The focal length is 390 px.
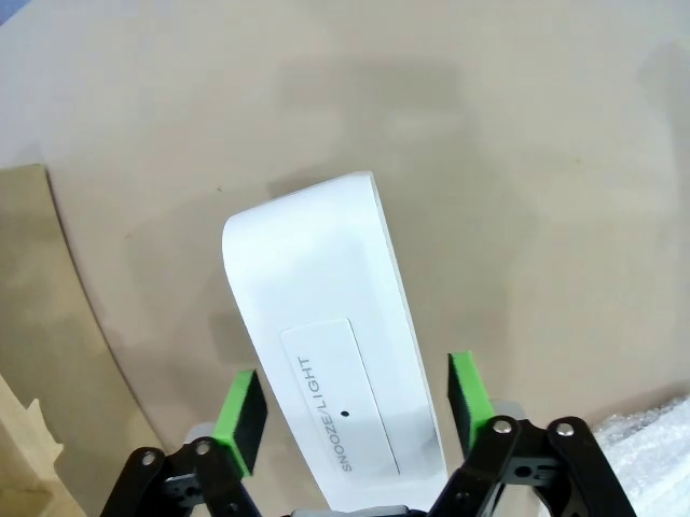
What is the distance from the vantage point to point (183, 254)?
0.592 feet

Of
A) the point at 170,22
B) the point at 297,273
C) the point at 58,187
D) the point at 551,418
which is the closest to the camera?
the point at 297,273

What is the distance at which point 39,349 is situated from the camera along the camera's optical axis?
0.455ft

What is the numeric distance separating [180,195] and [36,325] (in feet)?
0.32

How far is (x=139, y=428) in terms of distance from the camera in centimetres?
19.7

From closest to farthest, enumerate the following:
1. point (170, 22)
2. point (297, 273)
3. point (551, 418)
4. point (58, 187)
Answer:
point (297, 273)
point (170, 22)
point (58, 187)
point (551, 418)

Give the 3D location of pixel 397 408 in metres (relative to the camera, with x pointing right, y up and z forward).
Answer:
(0.015, -0.045, 0.116)

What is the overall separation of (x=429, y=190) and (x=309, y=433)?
0.368 ft

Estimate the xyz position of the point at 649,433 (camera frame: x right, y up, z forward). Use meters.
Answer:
(0.177, -0.100, 0.167)

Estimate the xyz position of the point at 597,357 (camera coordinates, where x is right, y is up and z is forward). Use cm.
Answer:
(14.2, -5.3, 19.0)

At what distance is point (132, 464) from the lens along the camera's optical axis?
9.0 cm

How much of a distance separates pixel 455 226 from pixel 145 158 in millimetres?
152

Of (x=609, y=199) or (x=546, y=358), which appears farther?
(x=546, y=358)

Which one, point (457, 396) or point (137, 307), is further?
point (137, 307)

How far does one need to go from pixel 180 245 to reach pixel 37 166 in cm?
10.1

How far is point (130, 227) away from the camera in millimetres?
177

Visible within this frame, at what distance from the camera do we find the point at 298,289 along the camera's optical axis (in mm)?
107

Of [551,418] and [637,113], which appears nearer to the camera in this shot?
[637,113]

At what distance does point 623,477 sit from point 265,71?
271 mm

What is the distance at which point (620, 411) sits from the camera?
0.20 m

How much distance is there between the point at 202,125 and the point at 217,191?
1.25 inches

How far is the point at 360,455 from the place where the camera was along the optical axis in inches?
4.79

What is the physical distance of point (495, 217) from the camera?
0.562 ft
